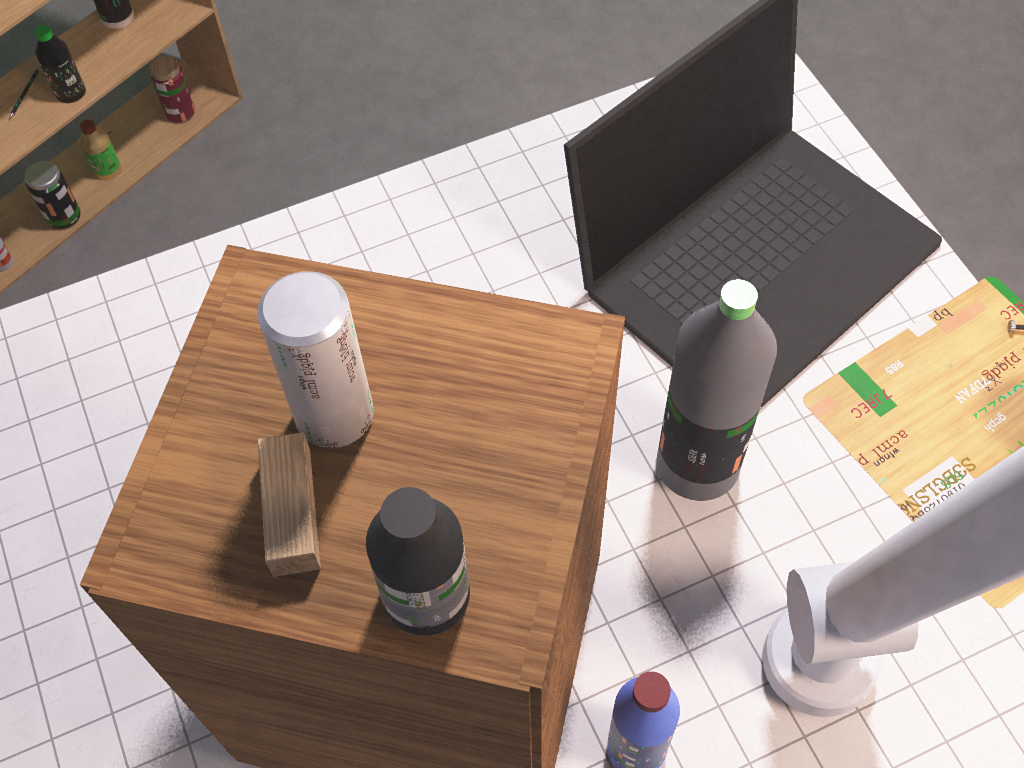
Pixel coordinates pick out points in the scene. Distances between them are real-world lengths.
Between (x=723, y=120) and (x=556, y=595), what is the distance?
0.79m

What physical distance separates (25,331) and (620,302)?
0.68 metres

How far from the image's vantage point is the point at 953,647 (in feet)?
3.88

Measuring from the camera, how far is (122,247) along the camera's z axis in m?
2.56

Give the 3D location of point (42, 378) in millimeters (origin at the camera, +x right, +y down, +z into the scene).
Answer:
(-521, -6, 1359)

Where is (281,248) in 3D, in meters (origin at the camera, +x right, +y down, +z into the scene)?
(-0.271, -0.160, 1.444)

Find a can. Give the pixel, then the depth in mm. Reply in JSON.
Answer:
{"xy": [317, 357], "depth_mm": 714}

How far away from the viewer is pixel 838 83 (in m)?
2.76

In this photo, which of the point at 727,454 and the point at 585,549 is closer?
the point at 585,549

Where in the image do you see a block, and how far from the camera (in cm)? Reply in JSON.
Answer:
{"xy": [288, 505], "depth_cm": 76.5}

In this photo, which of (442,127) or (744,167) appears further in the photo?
(442,127)

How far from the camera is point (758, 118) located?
143.8 cm

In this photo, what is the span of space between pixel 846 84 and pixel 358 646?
2.33 meters

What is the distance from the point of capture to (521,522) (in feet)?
2.57

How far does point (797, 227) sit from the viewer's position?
4.683 ft

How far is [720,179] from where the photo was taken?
145.3 cm

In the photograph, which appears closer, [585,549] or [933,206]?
[585,549]

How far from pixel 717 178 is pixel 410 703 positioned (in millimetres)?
838

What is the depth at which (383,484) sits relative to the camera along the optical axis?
800 mm
